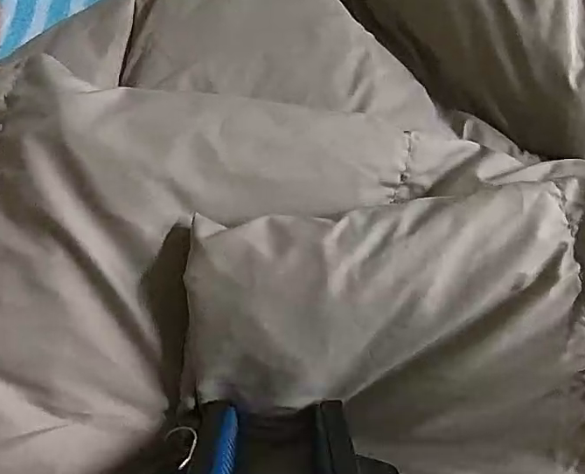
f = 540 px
Checking: how far is the point at column 149, row 82 from my camera right now?
13.6 centimetres
Let me check the distance from the point at column 33, row 307 to the point at column 12, row 428.
2.5 centimetres
Is it the point at column 20, row 14 or the point at column 12, row 428 that's farther from the camera?
the point at column 20, row 14
